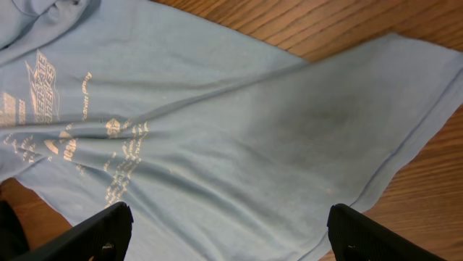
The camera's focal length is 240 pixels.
Operator: Tell me which way, left or right, the TCP should go for the fabric at column 169, row 118.
Robot: left
Operator: Is the fabric at column 169, row 118 beyond where the jaws end up after a 100 mm advance along their pointing direction? Yes or no?
Robot: yes
